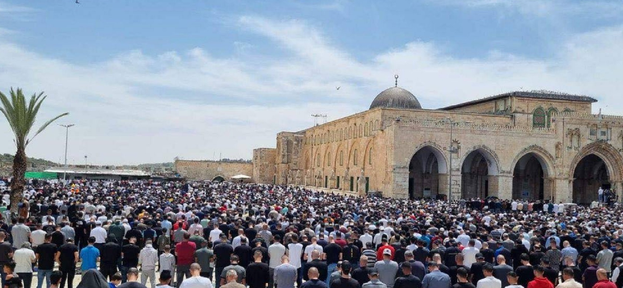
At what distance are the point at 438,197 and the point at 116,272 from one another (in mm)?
33235

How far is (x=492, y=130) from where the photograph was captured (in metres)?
40.6

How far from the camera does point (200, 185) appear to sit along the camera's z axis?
44445 mm

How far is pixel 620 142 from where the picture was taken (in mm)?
42550

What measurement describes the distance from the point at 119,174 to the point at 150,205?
5297 cm

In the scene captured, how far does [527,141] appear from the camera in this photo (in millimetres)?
41376

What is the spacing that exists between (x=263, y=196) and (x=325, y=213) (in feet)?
35.5

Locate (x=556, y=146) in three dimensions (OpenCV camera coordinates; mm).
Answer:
(17732, 175, 41812)

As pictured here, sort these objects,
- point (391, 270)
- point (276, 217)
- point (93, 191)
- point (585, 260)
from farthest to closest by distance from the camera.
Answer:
point (93, 191)
point (276, 217)
point (585, 260)
point (391, 270)

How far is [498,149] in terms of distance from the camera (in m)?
40.6

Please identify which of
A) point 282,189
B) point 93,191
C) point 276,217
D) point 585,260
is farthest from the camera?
point 282,189

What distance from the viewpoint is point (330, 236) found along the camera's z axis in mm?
10573

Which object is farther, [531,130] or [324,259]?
[531,130]

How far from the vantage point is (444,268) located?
327 inches

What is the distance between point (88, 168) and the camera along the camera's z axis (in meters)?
74.5

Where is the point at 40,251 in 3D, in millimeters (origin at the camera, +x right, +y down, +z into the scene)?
(-4211, 1669, 9004)

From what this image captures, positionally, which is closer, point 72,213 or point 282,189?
point 72,213

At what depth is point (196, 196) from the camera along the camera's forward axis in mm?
27981

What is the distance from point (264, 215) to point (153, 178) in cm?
5159

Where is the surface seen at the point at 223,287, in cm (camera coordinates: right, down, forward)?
(-97, 158, 635)

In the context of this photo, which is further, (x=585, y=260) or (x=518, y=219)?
(x=518, y=219)

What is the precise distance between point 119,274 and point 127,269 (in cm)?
328

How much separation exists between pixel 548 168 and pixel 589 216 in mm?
20550
